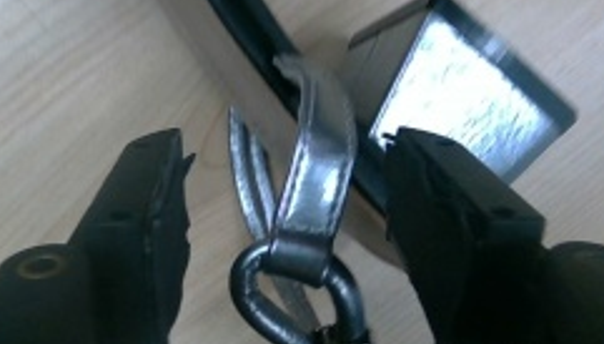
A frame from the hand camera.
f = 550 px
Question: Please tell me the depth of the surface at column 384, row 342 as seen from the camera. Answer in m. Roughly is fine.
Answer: 0.19 meters or so.

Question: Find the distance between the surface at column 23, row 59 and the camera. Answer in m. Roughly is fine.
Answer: The depth is 0.16 meters.

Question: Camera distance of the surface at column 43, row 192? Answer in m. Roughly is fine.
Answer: Maybe 0.17 meters.

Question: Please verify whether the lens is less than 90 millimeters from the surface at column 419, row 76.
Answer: no

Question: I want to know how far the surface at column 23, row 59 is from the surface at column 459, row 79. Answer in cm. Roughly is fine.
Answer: It comes to 13 centimeters.

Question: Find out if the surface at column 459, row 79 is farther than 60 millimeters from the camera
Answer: yes

